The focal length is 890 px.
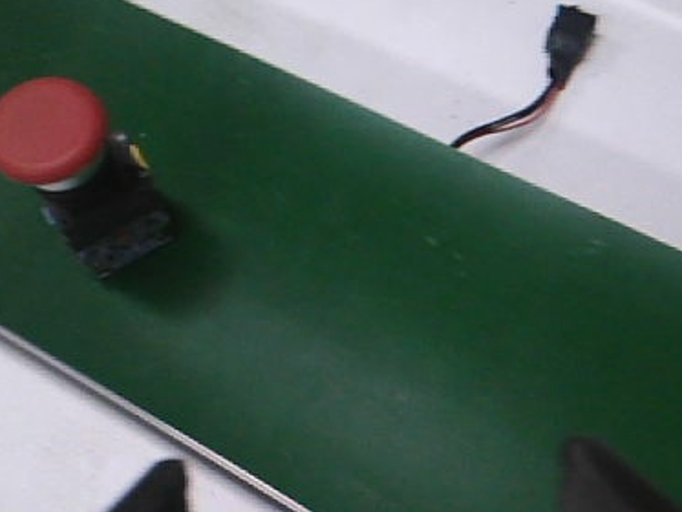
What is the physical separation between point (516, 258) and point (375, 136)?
0.072m

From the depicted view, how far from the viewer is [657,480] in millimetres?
278

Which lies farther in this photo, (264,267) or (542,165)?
(542,165)

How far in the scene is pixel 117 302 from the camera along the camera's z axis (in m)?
0.324

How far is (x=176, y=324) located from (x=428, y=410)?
0.094 metres

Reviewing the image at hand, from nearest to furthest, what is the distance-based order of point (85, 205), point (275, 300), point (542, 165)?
1. point (85, 205)
2. point (275, 300)
3. point (542, 165)

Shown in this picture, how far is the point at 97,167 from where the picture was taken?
0.280 m

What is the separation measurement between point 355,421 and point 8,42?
20.2cm

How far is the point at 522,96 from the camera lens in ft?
1.374

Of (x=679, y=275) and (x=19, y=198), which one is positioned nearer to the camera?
(x=679, y=275)

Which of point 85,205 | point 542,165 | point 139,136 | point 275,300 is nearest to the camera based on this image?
point 85,205

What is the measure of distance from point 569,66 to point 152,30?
0.187 m

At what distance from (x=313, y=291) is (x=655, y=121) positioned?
191mm

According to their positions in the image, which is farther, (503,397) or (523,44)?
(523,44)

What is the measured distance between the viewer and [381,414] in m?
0.297

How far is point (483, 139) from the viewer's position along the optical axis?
412 mm

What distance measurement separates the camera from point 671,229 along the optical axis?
382mm

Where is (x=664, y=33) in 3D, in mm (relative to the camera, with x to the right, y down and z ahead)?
(154, -105, 424)

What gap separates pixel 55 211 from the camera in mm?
288

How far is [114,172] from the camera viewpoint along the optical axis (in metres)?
0.289

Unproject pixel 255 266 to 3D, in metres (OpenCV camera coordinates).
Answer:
(-0.031, 0.004, 0.324)

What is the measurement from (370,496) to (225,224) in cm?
11.2

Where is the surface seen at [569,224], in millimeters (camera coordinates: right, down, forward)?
(81, -11, 316)
